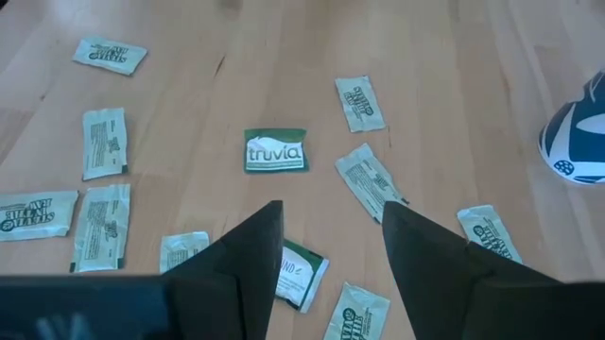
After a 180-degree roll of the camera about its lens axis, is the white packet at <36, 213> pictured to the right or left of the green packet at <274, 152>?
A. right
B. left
A.
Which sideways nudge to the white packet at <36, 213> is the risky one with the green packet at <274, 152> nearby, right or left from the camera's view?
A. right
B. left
A.
